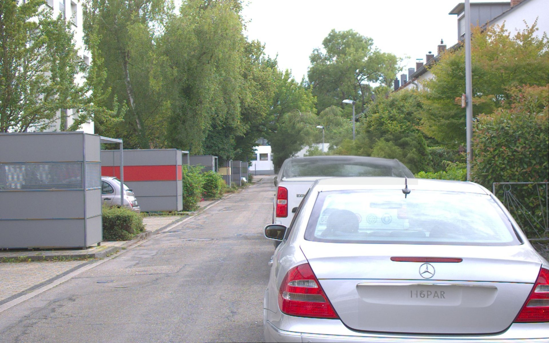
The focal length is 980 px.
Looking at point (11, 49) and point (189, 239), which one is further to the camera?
point (11, 49)

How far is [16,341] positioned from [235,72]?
4333 cm

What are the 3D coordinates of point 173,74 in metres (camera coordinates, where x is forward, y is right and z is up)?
(49.39, -4.98, 4.69)

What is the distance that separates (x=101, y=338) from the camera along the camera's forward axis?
9.00 metres

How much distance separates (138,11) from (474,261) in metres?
48.3

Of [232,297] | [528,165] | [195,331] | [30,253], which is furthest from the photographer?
[30,253]

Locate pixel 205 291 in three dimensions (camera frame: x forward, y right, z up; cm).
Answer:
(1228, -85, -153)

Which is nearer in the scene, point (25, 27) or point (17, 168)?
point (17, 168)

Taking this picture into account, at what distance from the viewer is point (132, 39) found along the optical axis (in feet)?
162

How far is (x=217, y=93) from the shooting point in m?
48.8

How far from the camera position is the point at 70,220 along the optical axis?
18.9 meters

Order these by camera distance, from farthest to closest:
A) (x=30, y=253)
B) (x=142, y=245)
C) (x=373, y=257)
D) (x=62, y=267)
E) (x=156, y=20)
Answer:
(x=156, y=20) > (x=142, y=245) > (x=30, y=253) > (x=62, y=267) > (x=373, y=257)

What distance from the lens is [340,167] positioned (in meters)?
13.1

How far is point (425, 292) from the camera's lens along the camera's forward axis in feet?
17.1

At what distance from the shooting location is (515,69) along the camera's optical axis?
1829cm

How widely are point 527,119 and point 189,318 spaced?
23.2 feet

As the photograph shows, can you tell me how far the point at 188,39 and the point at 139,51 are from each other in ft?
13.1

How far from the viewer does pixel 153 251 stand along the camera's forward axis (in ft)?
63.7

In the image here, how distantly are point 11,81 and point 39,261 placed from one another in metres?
6.66

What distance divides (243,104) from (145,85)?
566 cm

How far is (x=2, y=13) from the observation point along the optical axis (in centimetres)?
2332

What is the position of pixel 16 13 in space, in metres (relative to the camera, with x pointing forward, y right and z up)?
(23.20, -6.07, 3.64)

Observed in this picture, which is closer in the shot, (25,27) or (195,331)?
(195,331)
